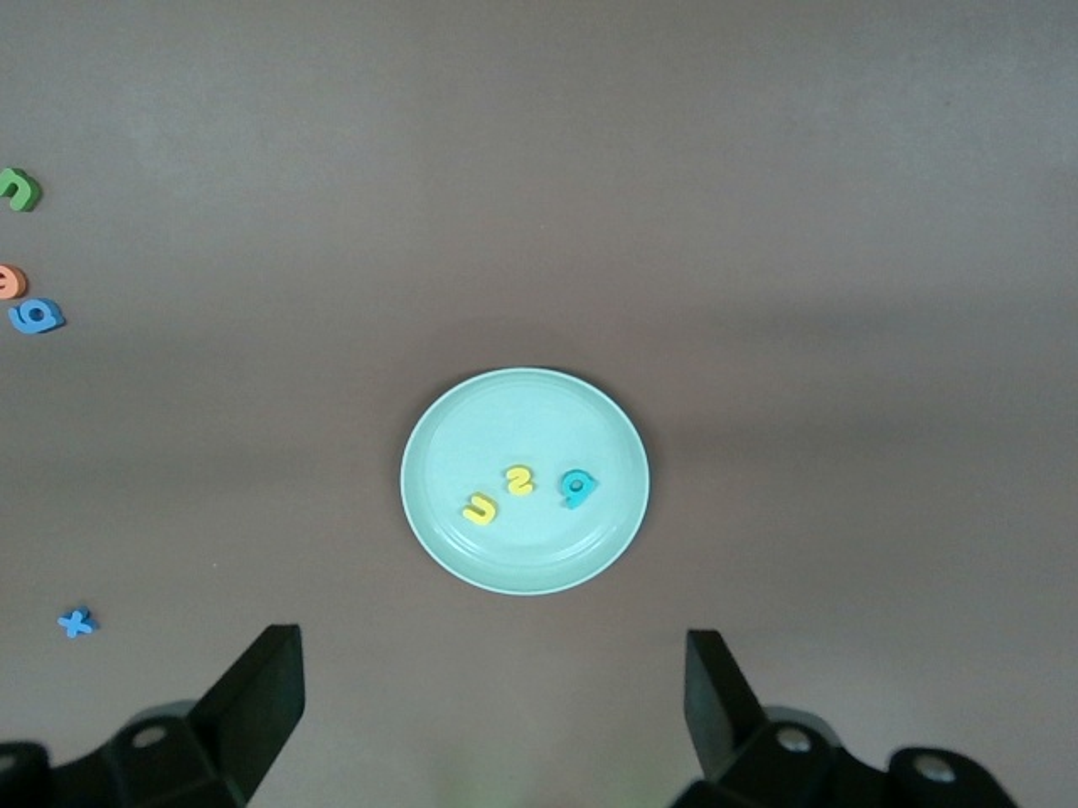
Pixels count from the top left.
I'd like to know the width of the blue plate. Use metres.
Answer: Around 0.198 m
